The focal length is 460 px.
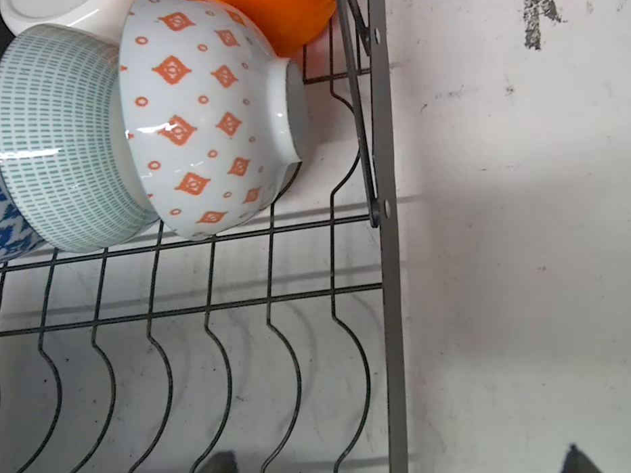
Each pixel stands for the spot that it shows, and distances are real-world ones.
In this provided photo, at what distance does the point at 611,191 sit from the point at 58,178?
0.27m

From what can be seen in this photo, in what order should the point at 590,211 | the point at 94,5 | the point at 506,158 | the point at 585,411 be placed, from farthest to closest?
the point at 94,5 > the point at 506,158 > the point at 590,211 > the point at 585,411

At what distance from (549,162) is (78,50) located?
246 mm

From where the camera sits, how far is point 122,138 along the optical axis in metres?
0.23

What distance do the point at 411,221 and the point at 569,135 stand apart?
103 mm

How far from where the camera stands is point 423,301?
0.24 meters

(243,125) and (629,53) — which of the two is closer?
(243,125)

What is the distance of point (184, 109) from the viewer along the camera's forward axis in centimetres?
19.5

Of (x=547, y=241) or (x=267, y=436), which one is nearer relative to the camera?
(x=547, y=241)

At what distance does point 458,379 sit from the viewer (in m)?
0.23

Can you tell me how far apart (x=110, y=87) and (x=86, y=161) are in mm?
35

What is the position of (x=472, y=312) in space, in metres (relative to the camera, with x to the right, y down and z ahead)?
(0.084, 0.038, 0.234)

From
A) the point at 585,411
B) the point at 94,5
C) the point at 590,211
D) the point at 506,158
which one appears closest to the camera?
the point at 585,411

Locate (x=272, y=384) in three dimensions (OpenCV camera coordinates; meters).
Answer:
(-0.020, 0.075, 0.260)

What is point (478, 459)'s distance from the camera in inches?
8.42

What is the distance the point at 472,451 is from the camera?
21.6cm

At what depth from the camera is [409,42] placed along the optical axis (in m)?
0.30

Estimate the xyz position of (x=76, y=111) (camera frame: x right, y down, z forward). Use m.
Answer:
(-0.104, -0.053, 0.225)

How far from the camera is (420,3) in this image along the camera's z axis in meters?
0.30

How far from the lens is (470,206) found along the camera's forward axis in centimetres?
25.0

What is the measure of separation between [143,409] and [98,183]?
0.12 metres

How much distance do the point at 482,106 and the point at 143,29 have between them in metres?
0.18

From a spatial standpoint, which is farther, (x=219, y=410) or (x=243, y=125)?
(x=219, y=410)
